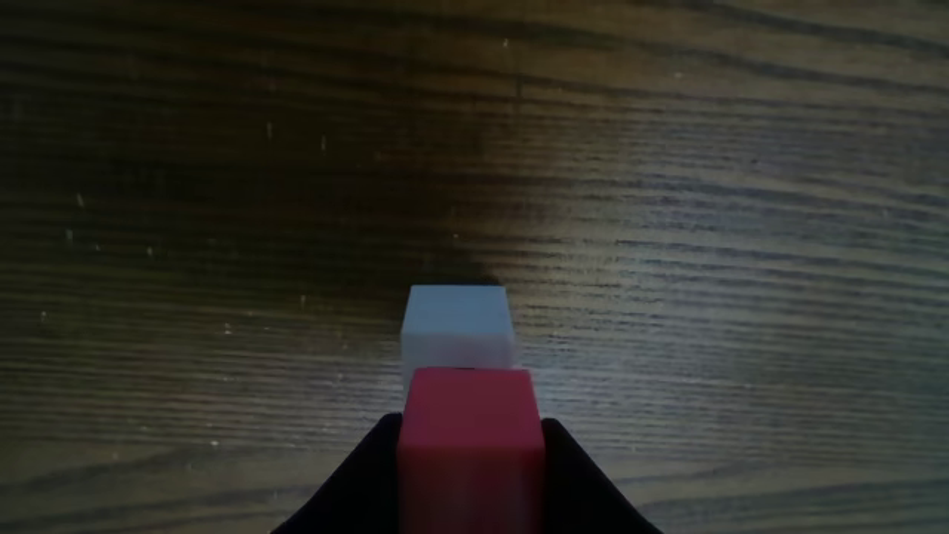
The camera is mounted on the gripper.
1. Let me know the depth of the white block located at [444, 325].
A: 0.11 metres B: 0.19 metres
A
